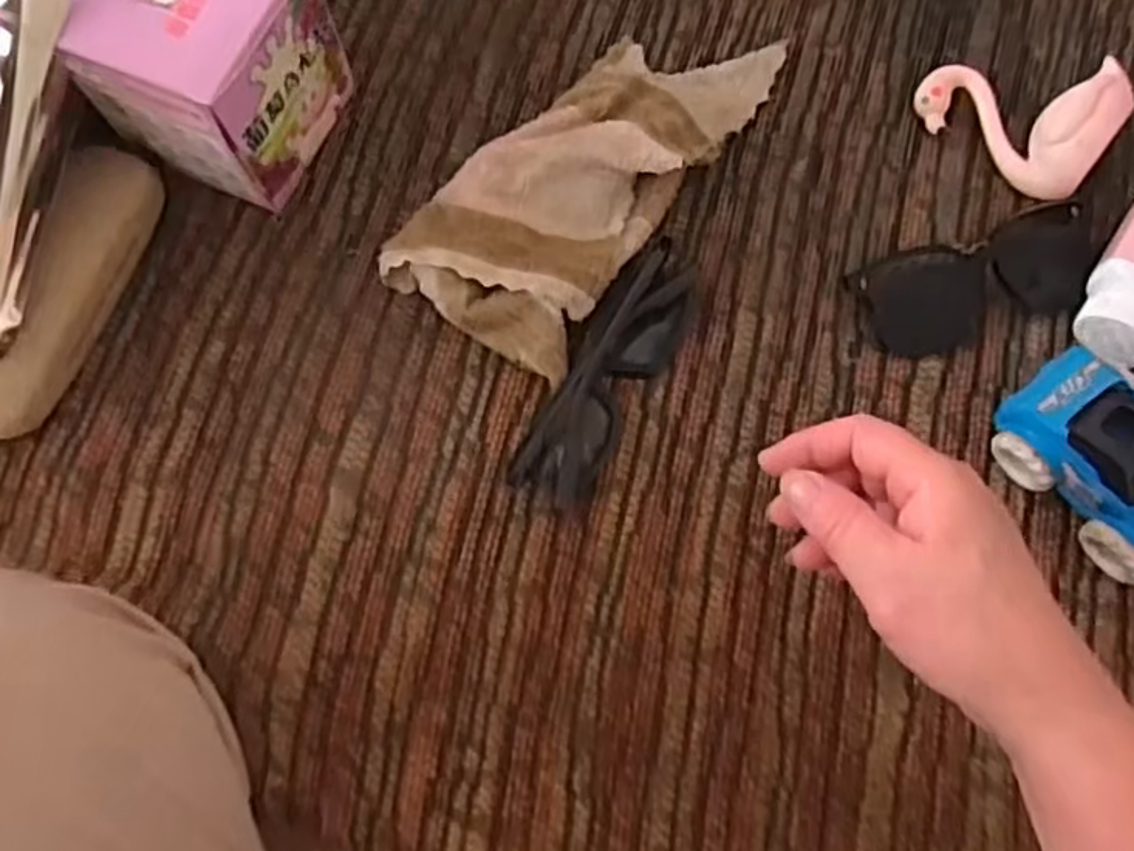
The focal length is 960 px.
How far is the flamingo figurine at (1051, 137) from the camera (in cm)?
54.1
